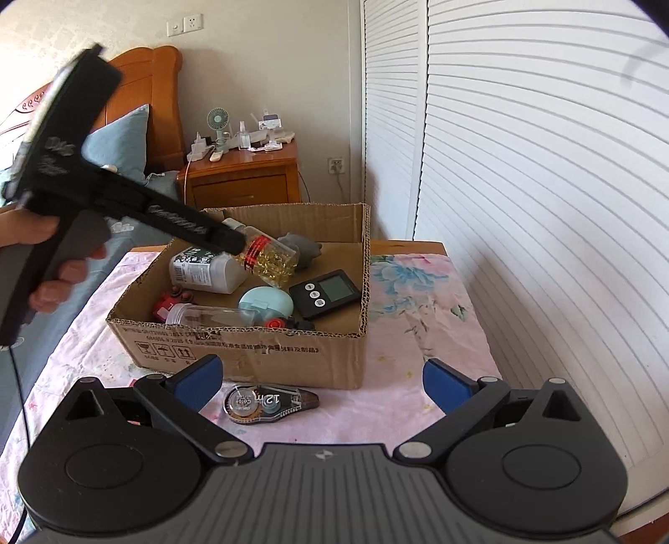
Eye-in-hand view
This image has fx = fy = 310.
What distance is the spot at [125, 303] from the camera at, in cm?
28.2 centimetres.

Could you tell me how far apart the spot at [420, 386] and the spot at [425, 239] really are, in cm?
55.4 centimetres.

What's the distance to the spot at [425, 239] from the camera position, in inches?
29.7 inches.

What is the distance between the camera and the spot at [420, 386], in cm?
27.2 centimetres.

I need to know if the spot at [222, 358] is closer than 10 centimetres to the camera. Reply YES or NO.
NO.

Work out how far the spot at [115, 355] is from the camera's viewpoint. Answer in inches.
12.4 inches.

